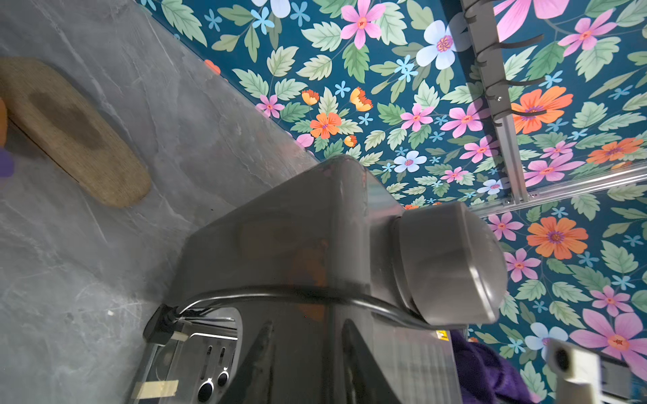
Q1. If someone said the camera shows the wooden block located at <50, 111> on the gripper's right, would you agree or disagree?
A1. Disagree

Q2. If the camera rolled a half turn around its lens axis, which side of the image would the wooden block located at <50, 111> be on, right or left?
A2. Right

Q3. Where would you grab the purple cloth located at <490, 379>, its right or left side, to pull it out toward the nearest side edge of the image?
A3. Right

